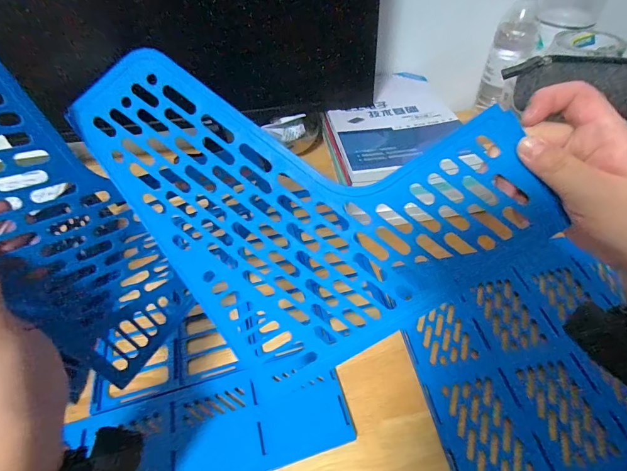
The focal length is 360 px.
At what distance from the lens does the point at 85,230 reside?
26.7cm

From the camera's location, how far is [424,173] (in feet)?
0.76

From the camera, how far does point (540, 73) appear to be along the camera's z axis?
1.385ft

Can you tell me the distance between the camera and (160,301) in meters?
0.32

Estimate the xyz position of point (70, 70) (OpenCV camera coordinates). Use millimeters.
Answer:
(-347, -237, 525)

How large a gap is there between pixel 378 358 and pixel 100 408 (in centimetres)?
28.5

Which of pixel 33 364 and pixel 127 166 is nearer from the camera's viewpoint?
pixel 33 364

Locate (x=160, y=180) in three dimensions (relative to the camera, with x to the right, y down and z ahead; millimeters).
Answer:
(-110, -40, 261)

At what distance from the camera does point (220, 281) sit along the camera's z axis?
0.27m

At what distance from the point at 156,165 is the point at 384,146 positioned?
32.2 centimetres

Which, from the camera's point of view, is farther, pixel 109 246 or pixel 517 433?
pixel 517 433

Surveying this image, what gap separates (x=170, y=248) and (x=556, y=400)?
378 millimetres

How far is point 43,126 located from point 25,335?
13.1 centimetres

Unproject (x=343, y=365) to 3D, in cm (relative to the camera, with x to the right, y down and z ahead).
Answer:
(3.3, 13.8, 37.9)

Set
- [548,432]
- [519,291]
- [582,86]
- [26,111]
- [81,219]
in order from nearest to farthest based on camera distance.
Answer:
[582,86]
[26,111]
[81,219]
[548,432]
[519,291]

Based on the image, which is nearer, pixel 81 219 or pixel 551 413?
pixel 81 219

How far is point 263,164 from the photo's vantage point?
0.813ft

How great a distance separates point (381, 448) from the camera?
32.6cm

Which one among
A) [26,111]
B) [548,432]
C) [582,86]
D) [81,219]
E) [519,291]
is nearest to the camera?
[582,86]

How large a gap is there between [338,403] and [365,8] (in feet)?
1.64

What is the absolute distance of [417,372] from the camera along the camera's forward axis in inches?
14.33

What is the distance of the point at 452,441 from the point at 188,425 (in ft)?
0.81

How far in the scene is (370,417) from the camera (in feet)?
1.13
